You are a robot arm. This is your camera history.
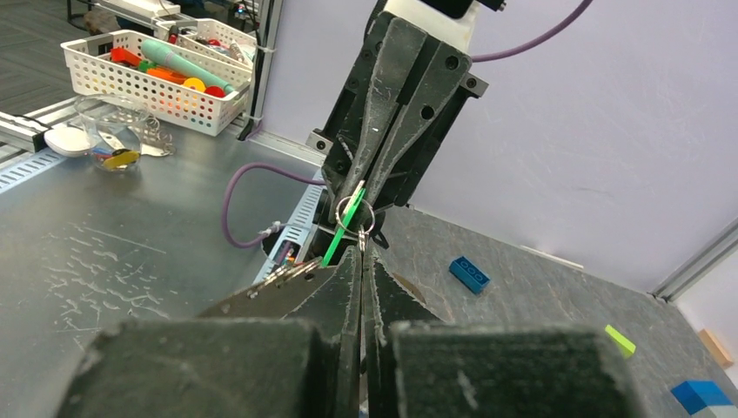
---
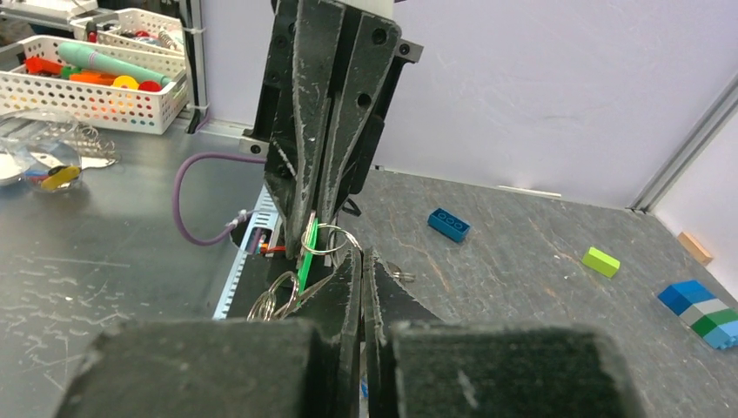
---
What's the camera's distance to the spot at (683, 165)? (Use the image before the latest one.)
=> It's roughly 72.2 cm from the lens.
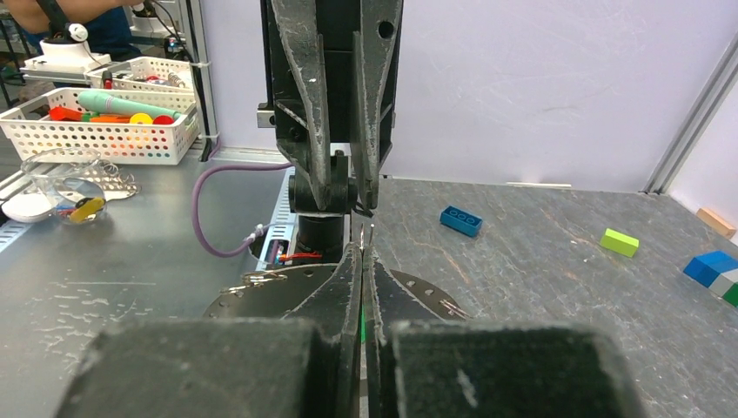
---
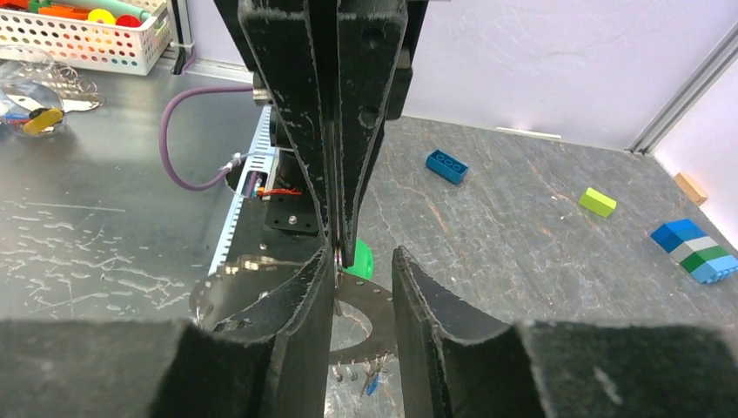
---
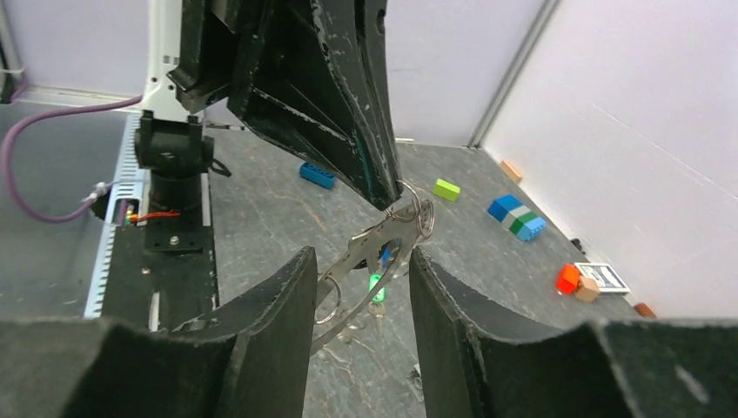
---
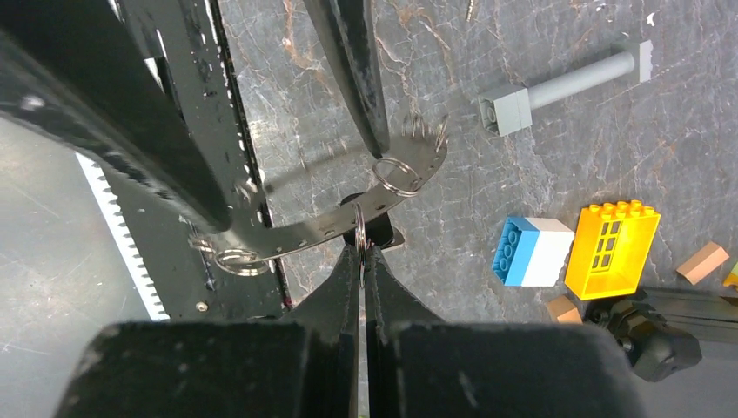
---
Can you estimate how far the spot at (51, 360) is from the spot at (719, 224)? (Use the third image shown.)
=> Straight line: 107.6 cm.
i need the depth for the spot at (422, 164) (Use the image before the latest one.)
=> Roughly 85.8 cm from the viewpoint.
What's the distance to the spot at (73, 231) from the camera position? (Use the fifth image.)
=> The camera is 46.0 cm from the spot at (73, 231).
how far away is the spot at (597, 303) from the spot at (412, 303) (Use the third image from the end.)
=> Around 51.6 cm.
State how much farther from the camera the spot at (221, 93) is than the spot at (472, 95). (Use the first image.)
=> Roughly 47.7 cm.
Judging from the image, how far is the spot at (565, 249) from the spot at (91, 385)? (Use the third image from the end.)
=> I'd say 61.9 cm.
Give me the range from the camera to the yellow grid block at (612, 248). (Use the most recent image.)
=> Roughly 39.8 cm from the viewpoint.
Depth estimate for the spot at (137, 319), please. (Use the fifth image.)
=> The depth is 39.8 cm.
